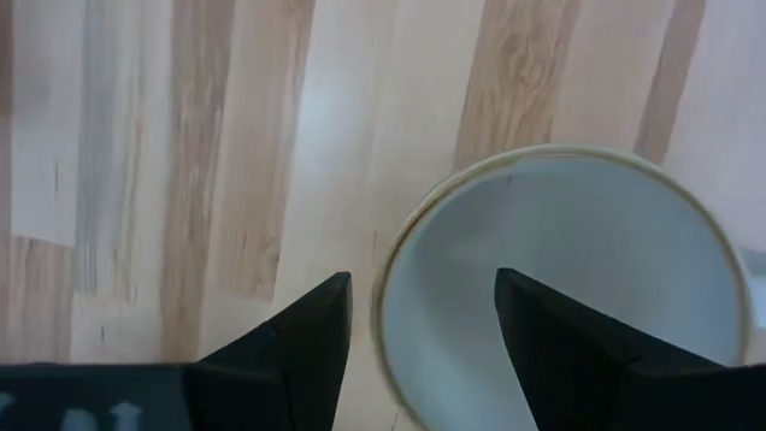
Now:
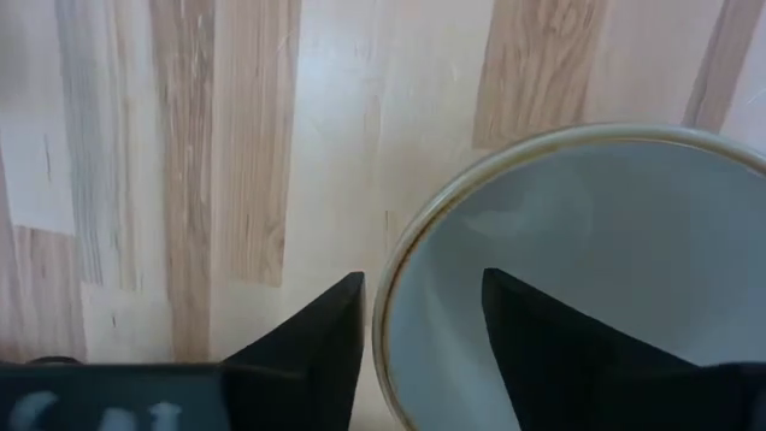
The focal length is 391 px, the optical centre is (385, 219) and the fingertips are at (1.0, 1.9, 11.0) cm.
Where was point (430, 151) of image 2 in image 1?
[415, 179]
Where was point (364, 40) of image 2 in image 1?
[362, 83]
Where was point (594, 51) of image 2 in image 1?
[556, 98]
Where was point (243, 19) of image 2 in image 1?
[256, 58]
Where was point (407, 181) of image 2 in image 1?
[394, 205]
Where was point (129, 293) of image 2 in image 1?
[122, 302]
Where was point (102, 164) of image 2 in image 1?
[110, 180]
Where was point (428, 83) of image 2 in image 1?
[415, 122]
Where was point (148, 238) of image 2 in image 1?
[147, 250]
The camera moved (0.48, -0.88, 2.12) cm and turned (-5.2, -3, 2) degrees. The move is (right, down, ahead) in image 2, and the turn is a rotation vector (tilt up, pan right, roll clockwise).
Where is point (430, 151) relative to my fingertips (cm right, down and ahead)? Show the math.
Same point in image 1: (415, 179)
Lens distortion: small, but the point shifts too little to triangulate reliably
Depth by eye ~ 19.5 cm
Right of the camera = (x - centre x) * depth / focal length = (430 - 385) * 19.5 / 391 = 2.2 cm
Down from the camera = (y - centre y) * depth / focal length = (151 - 219) * 19.5 / 391 = -3.4 cm
Offset = (right, down, depth) - fingertips = (2.2, -3.4, 19.5) - (1.0, 1.9, 11.0) = (1.2, -5.3, 8.5) cm
Between the fingers? no
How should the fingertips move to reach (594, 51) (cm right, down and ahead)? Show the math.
Same point in image 1: (556, 98)
Lens distortion: small, but the point shifts too little to triangulate reliably
Depth by eye ~ 17.3 cm
Right of the camera = (x - centre x) * depth / focal length = (594 - 385) * 17.3 / 391 = 9.2 cm
Down from the camera = (y - centre y) * depth / focal length = (51 - 219) * 17.3 / 391 = -7.4 cm
Offset = (right, down, depth) - fingertips = (9.2, -7.4, 17.3) - (1.0, 1.9, 11.0) = (8.2, -9.3, 6.3) cm
Between the fingers? no
